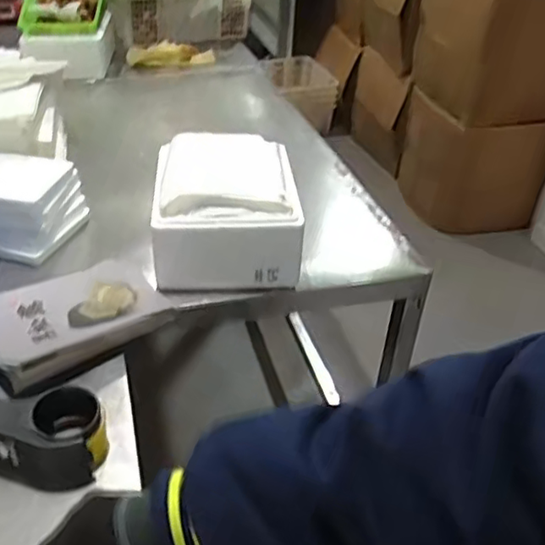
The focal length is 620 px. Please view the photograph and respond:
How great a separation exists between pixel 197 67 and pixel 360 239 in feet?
2.447

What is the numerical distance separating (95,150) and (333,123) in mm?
1684

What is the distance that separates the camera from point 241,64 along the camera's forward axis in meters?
1.739

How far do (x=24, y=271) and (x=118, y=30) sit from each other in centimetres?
97.5

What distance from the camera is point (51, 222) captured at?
98.7cm

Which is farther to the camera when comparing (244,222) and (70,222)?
(70,222)

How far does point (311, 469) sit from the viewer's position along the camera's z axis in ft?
1.214

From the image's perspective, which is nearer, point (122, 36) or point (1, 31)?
point (122, 36)

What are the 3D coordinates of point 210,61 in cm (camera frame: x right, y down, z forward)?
(-16.7, -55.9, 165.5)

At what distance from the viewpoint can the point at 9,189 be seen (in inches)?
36.90

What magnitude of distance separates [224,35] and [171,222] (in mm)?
1009

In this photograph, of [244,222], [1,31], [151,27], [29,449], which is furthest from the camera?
[1,31]

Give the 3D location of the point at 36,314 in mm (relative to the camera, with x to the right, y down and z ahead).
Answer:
(-342, 61, 871)

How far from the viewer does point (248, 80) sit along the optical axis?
66.65 inches

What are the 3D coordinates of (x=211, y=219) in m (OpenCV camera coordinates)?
(-0.090, -0.077, 0.899)

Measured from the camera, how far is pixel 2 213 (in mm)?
946

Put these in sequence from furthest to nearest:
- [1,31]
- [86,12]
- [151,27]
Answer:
[1,31]
[151,27]
[86,12]

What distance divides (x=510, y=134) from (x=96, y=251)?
60.49 inches

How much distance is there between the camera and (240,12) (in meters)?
1.705

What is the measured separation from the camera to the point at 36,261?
987 mm

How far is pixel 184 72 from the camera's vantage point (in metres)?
1.667

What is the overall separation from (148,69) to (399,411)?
1492 millimetres

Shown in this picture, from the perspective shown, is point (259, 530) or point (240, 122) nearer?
point (259, 530)
